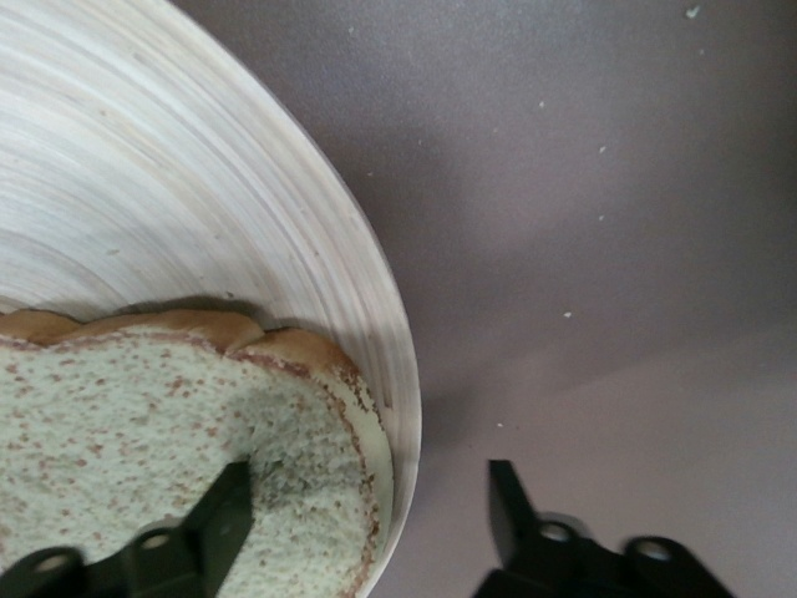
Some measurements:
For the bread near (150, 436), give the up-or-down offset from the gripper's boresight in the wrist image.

1.8 centimeters up in the wrist view.

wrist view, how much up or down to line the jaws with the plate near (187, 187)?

Go 9.4 centimeters up.

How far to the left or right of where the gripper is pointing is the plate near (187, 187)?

4.9 centimeters to the left to line up with the plate near (187, 187).

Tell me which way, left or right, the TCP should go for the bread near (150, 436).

Easy: left.

